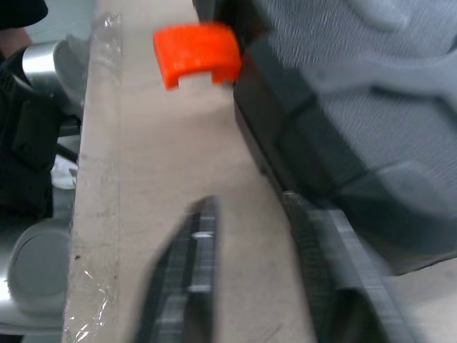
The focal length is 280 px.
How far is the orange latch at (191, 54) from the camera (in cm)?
12.3
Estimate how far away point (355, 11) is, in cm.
10.6
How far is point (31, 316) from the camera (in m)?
0.24
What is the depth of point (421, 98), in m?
0.09
